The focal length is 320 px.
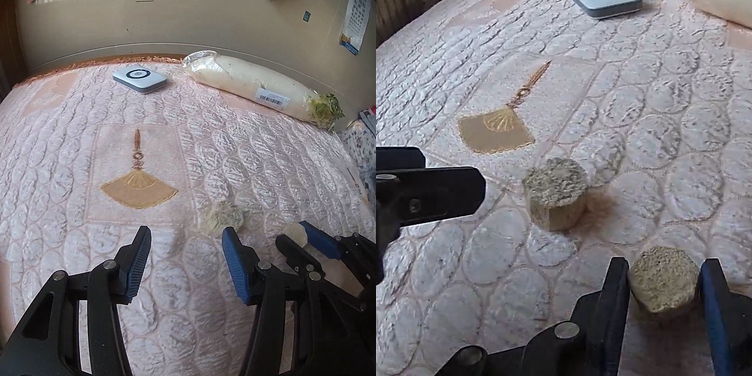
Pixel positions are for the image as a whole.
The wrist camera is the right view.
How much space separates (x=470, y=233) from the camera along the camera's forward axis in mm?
167

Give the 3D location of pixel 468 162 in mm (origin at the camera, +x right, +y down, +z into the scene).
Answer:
(-62, -15, 201)

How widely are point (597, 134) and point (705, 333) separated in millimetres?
123

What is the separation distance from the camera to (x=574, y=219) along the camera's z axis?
0.483 ft

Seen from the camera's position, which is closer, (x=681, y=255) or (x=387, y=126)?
(x=681, y=255)

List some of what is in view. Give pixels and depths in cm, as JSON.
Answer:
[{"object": "embroidered fan motif", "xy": [495, 130], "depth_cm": 21.6}]

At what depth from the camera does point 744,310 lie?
7.5cm

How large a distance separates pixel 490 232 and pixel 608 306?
0.295ft

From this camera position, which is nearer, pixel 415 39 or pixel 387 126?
pixel 387 126

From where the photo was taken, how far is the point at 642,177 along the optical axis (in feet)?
0.526

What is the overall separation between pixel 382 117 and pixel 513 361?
28.5 cm

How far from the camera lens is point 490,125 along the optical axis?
0.221 meters

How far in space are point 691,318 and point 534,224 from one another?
3.36 inches

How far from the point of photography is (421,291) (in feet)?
0.500

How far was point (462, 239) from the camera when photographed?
165 millimetres

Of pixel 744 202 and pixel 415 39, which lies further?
pixel 415 39

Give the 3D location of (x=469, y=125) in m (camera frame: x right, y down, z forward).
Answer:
(-0.071, -0.044, 0.227)

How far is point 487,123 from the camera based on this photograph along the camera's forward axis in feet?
0.730
